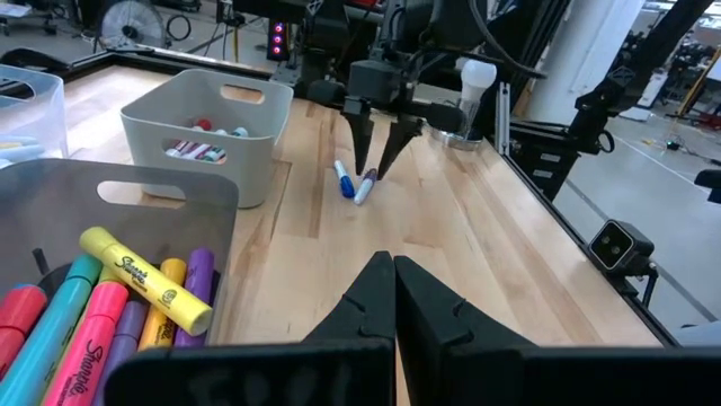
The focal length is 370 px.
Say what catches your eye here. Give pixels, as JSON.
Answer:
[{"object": "grey bins", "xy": [197, 124]}]

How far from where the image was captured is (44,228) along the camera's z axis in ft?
0.84

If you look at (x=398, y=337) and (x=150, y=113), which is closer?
(x=398, y=337)

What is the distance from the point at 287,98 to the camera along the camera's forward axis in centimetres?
51.4

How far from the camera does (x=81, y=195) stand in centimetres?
28.0

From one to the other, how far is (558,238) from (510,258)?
11.5cm

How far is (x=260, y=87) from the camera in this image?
0.53m

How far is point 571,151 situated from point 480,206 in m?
0.54

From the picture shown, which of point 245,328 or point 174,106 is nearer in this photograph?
point 245,328

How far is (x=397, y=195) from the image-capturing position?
1.657ft

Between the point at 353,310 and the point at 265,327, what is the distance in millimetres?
224

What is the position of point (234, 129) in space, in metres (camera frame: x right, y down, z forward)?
(-0.191, -0.115, 0.541)

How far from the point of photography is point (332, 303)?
12.19 inches

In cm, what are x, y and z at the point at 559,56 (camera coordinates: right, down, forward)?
(192.3, -147.0, 355.2)

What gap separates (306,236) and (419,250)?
0.12 metres

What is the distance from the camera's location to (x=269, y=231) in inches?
14.86

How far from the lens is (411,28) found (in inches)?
14.69

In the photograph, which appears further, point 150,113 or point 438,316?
point 150,113
